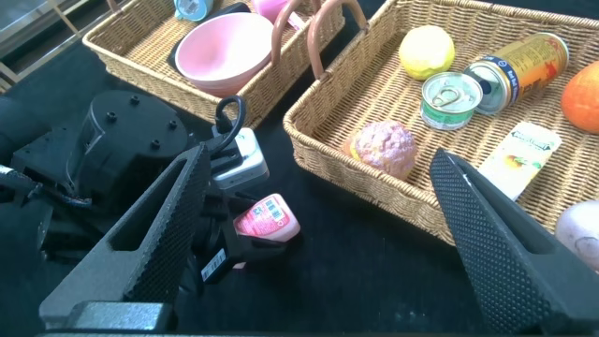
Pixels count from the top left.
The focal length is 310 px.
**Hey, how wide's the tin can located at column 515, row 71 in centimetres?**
About 6 centimeters.

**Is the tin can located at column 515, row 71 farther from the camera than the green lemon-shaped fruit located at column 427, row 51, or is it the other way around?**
The more distant is the green lemon-shaped fruit.

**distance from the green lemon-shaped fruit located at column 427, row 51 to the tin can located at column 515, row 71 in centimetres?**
10 centimeters or so.

